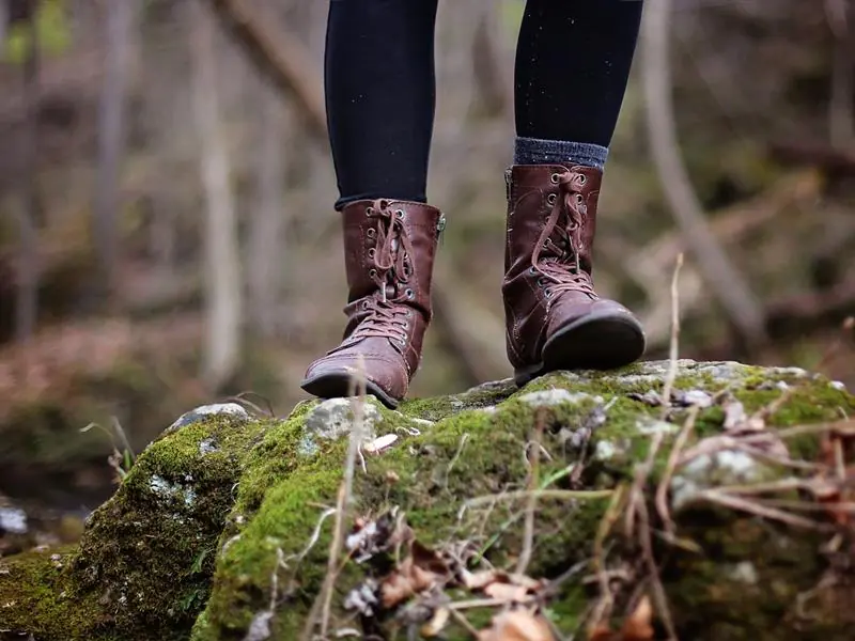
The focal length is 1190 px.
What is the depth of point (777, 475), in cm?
100.0
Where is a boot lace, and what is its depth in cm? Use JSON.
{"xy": [388, 277], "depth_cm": 139.7}
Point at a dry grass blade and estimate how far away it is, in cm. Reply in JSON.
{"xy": [674, 335], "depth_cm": 106.8}
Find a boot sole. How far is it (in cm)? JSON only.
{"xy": [589, 346], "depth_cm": 127.1}
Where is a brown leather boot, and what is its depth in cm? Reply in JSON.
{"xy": [558, 278], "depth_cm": 134.5}
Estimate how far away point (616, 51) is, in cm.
132.4
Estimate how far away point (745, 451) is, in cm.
101.3
